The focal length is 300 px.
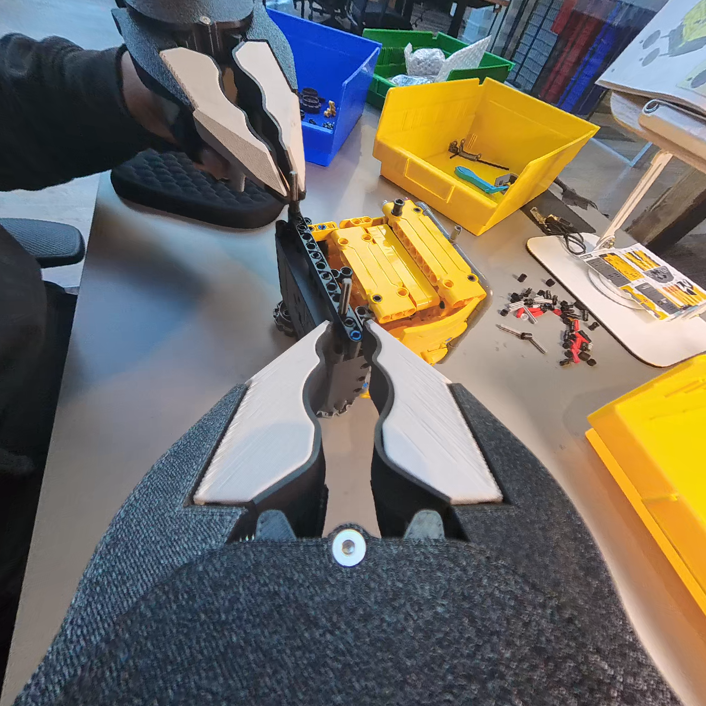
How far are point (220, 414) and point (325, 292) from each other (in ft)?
0.29

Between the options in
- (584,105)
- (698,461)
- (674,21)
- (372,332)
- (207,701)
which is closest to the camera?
(207,701)

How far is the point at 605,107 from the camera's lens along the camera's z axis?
12.889 ft

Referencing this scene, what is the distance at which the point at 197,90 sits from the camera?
16.4 cm

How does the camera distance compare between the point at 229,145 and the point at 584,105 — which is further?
the point at 584,105

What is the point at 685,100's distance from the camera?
0.895ft

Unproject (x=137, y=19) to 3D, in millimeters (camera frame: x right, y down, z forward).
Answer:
(-119, -184, 165)

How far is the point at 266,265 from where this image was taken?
1.019ft

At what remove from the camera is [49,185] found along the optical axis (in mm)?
274

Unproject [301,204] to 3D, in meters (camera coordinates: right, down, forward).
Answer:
(-0.067, -0.193, 0.386)

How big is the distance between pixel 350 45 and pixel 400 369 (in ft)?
2.31

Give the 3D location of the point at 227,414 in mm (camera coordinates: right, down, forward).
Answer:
(-35, 17, 83)

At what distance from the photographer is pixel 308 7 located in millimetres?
3776

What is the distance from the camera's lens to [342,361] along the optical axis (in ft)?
0.49

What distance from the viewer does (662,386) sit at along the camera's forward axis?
0.21 metres

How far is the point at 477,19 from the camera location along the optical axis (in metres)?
4.43

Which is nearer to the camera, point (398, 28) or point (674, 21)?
point (674, 21)

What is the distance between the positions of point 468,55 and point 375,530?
74.4cm

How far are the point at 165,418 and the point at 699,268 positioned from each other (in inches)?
121.06

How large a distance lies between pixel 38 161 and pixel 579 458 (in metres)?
0.51

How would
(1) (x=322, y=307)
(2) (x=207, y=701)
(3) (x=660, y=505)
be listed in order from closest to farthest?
(2) (x=207, y=701) < (1) (x=322, y=307) < (3) (x=660, y=505)

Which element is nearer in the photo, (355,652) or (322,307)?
(355,652)

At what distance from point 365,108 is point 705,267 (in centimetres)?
272.3
